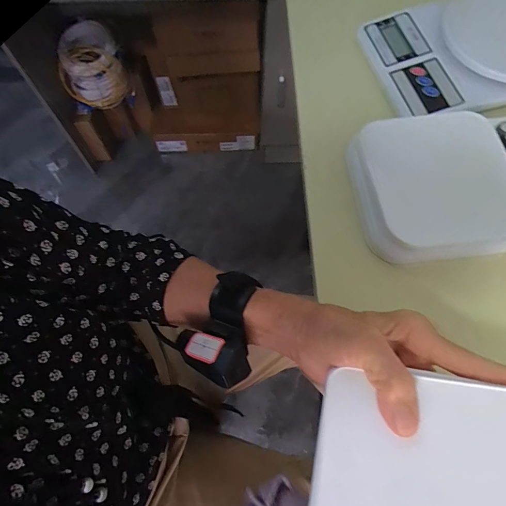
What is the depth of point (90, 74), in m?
1.067
